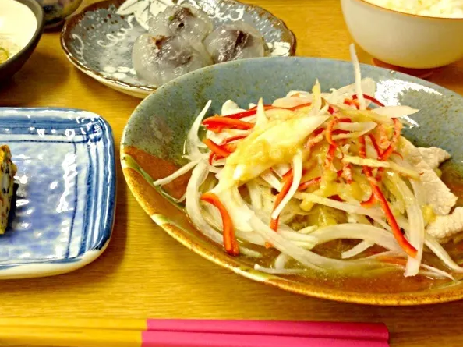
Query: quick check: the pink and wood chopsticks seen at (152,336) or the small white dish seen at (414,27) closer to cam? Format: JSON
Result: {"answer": "pink and wood chopsticks"}
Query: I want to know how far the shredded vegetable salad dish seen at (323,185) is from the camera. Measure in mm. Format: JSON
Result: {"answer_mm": 350}
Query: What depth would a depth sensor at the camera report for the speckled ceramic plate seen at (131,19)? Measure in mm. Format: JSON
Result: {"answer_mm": 512}
